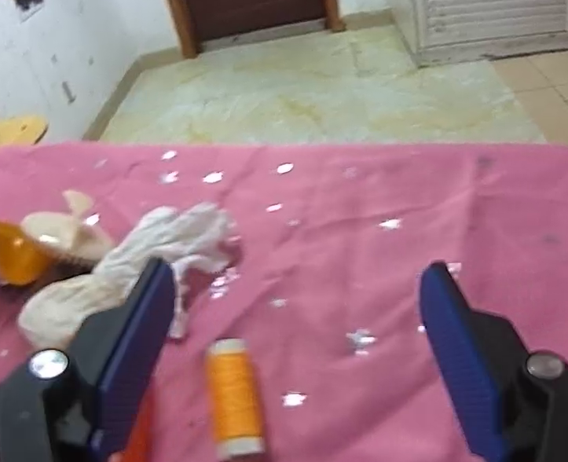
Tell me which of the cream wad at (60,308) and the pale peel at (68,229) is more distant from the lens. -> pale peel
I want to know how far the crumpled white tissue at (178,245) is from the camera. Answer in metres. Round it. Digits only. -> 0.3
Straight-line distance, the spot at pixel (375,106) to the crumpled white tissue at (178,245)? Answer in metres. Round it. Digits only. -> 1.6
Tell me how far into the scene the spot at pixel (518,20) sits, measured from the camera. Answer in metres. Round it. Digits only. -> 1.7
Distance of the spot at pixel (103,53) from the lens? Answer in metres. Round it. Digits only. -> 2.2
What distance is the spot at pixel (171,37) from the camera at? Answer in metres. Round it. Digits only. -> 2.5
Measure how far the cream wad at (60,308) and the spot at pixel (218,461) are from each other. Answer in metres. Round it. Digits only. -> 0.1
